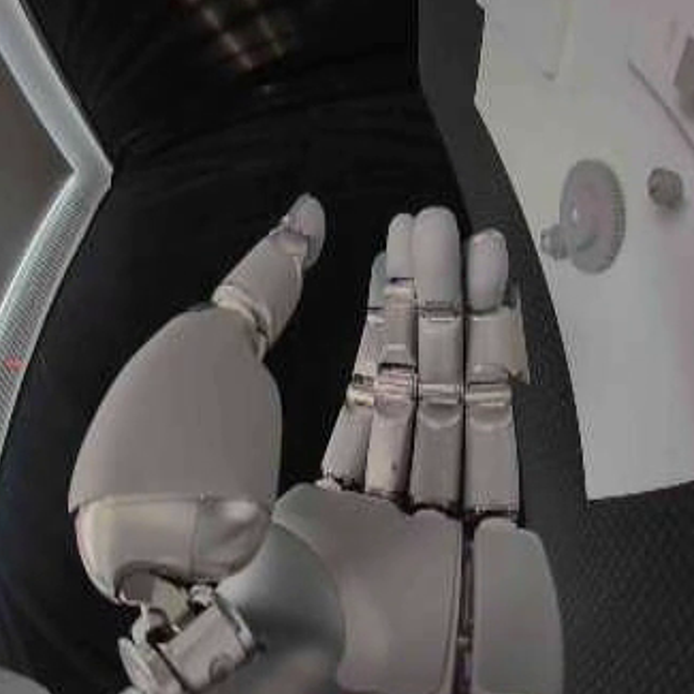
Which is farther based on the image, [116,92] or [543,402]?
[116,92]

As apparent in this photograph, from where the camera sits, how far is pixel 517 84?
0.20 meters

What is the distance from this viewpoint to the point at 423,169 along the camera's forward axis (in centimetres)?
84.9

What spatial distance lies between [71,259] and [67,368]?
55.1 cm

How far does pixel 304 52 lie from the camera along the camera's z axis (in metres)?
0.88

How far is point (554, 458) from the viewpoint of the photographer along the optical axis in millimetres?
223

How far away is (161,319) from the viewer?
792 mm

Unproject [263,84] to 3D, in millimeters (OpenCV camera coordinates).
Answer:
(-327, -885, 984)

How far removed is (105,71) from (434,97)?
1.45 meters

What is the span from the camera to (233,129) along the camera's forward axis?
3.499 ft

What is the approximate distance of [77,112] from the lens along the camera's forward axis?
888mm

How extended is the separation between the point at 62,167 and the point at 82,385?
1.00m

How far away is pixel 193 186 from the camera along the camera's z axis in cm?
98.3

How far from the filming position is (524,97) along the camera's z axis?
0.649 feet

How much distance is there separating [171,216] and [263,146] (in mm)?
428

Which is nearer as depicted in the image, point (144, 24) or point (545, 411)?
point (545, 411)

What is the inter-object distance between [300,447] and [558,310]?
0.52 metres

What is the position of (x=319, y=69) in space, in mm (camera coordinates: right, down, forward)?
(-84, -880, 940)

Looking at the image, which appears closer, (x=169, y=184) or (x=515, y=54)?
(x=515, y=54)

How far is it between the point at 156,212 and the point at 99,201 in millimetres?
587

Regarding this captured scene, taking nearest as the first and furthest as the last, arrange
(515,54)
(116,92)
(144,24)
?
(515,54) < (144,24) < (116,92)

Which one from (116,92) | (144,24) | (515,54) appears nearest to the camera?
(515,54)

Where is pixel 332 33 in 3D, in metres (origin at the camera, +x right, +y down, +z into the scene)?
(-0.023, -0.913, 0.815)
